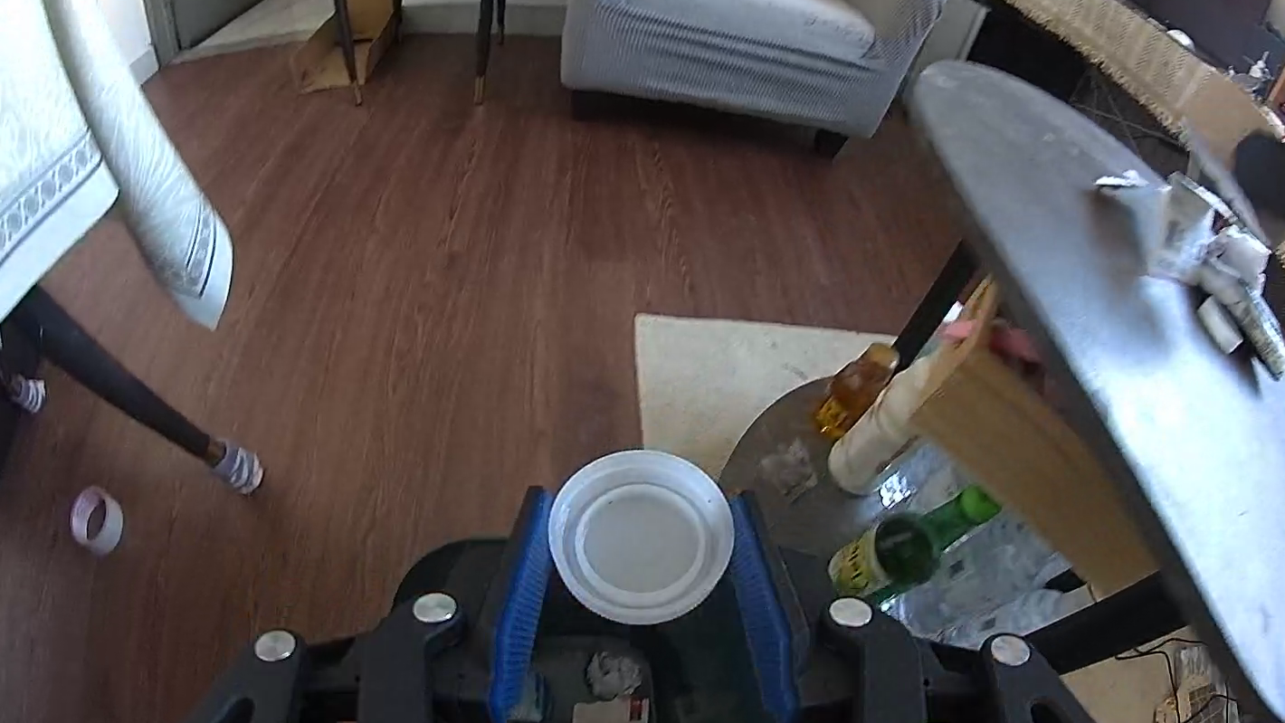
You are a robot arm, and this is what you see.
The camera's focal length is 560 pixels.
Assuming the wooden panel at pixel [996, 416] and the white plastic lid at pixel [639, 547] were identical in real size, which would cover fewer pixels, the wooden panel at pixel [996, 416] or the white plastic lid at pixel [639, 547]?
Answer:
the wooden panel
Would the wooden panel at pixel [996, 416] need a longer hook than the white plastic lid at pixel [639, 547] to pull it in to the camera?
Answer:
yes
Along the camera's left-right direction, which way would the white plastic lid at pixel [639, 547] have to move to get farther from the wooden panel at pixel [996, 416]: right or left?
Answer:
left
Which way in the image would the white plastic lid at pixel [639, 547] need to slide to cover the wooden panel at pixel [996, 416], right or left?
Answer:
right
